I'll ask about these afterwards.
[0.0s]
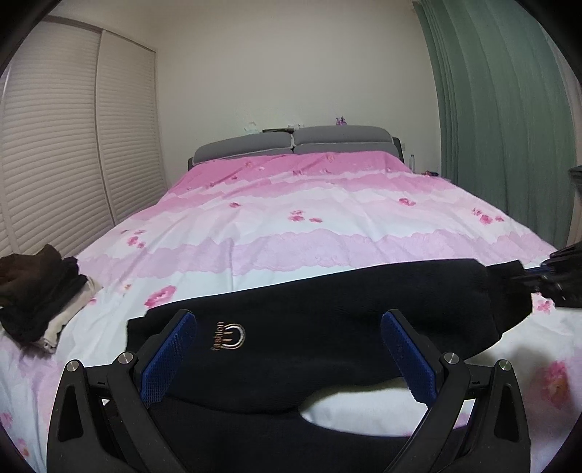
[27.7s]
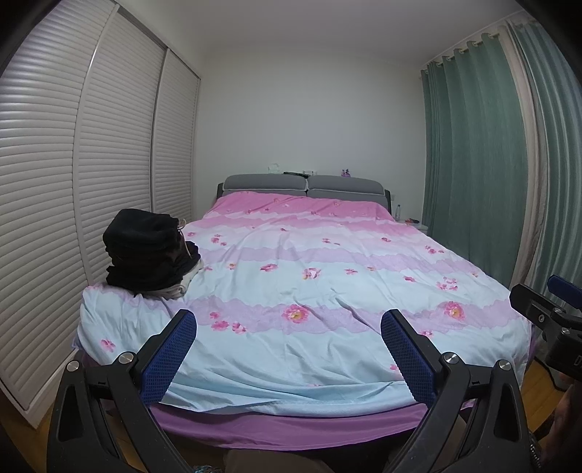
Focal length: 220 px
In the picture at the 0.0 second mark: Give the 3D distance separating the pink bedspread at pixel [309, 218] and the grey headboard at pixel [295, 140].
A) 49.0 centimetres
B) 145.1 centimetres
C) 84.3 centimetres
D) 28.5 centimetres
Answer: B
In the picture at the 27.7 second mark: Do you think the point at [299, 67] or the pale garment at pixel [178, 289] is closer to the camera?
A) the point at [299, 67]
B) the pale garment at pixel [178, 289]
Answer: B
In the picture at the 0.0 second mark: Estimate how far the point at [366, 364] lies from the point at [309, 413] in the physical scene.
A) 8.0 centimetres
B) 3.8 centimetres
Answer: A
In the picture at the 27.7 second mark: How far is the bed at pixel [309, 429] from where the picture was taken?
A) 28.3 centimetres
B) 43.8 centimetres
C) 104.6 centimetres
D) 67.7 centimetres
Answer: A
